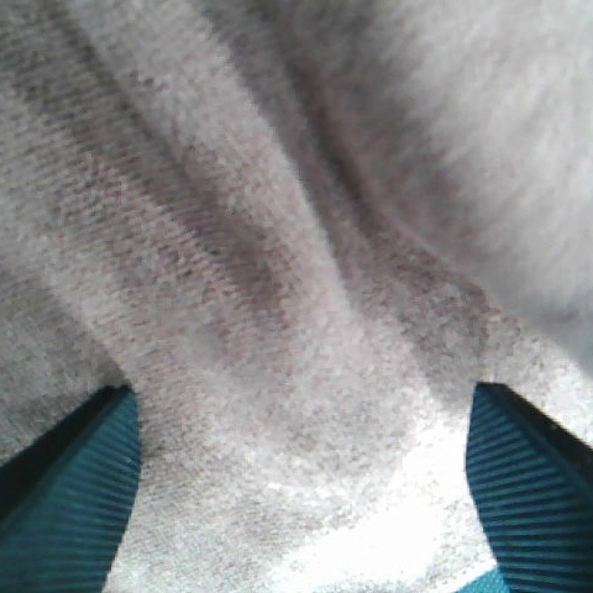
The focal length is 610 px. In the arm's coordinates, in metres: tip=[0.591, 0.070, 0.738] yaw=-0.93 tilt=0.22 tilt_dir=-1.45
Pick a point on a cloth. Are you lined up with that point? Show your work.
Cloth: at (279, 283)
Where the gripper would land: (294, 411)
Offset right in the picture ≈ -0.003 m
Offset up in the picture ≈ 0.030 m
Picture right, in the arm's axes = (cos(yaw), sin(yaw)) = (cos(-0.93), sin(-0.93)) = (0.598, -0.802)
Picture up, in the arm's axes = (-sin(yaw), cos(yaw)) = (0.802, 0.598)
Move = offset right × picture right + offset up × picture up = -0.003 × (0.598, -0.802) + 0.030 × (0.802, 0.598) = (0.022, 0.020) m
Target = tip + move = (0.591, 0.070) + (0.022, 0.020) = (0.613, 0.090) m
Length of the move = √(0.022² + 0.020²) = 0.030 m
Lined up (within 0.02 m)? 0.030 ≥ 0.02, so no
